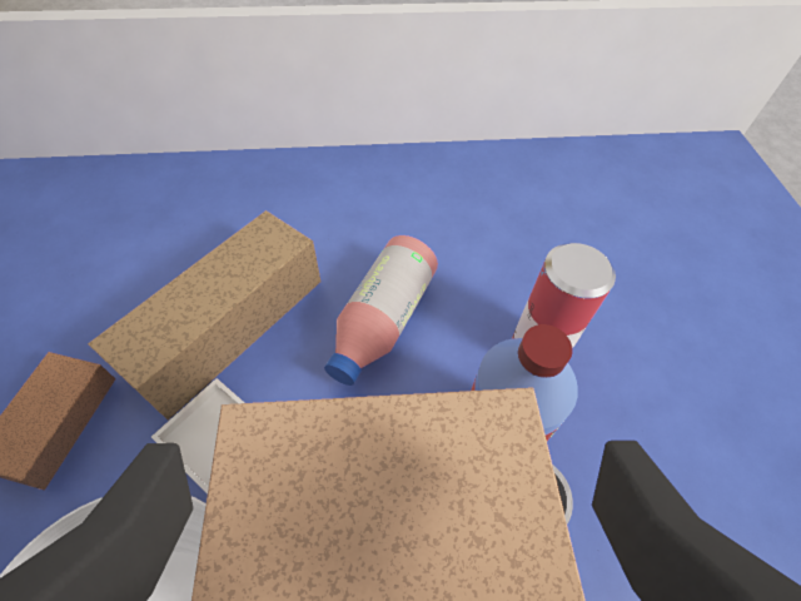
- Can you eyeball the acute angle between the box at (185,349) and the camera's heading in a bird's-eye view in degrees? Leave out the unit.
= 36
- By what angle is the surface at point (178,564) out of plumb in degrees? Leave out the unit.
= 90
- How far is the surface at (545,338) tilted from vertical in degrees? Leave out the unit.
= 90
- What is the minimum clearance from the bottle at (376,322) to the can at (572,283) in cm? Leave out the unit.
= 9.6
